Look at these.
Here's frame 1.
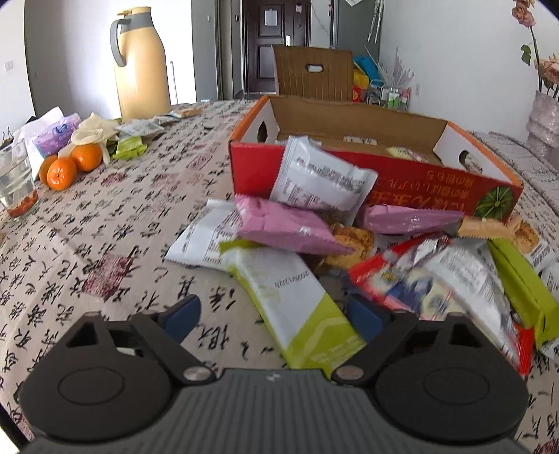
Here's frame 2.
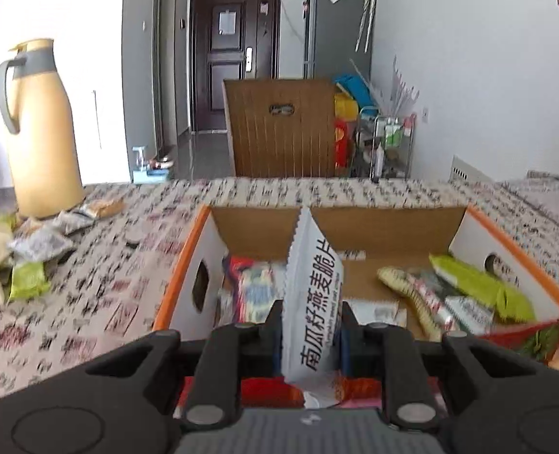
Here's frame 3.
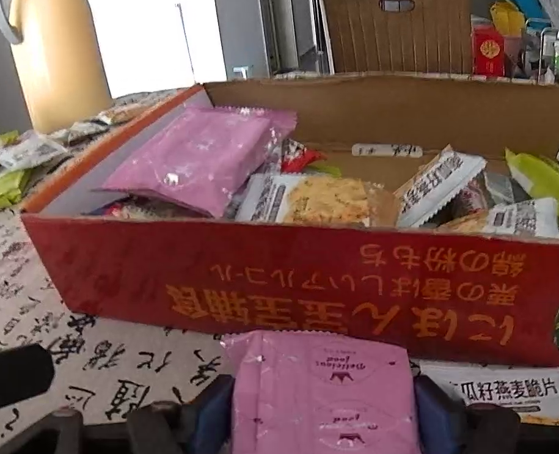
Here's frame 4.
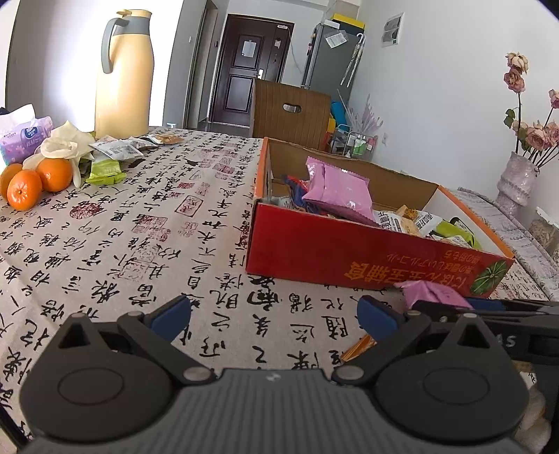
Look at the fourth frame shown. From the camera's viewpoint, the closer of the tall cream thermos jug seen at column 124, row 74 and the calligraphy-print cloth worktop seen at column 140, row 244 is the calligraphy-print cloth worktop.
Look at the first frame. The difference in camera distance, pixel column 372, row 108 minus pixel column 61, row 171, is 85mm.
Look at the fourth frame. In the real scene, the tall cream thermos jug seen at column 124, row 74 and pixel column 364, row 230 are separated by 540mm, point to point.
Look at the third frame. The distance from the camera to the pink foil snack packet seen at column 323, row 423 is 108mm.
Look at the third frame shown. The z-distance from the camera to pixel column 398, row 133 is 355mm.
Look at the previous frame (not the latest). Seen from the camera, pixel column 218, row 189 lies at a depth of 208mm.
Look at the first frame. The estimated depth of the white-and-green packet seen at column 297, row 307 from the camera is 138mm.
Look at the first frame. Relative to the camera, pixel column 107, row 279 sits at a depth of 180mm.
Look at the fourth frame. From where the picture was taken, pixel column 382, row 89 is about 1843mm away.
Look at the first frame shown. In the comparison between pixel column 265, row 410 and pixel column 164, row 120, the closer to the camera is pixel column 265, row 410.
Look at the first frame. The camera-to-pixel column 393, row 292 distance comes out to 140mm.
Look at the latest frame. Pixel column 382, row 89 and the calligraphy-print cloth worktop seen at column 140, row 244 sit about 2298mm from each other.
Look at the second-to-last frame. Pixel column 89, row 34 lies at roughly 599mm from the camera.
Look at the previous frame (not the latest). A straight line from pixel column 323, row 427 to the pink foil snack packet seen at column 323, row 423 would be 1mm long.
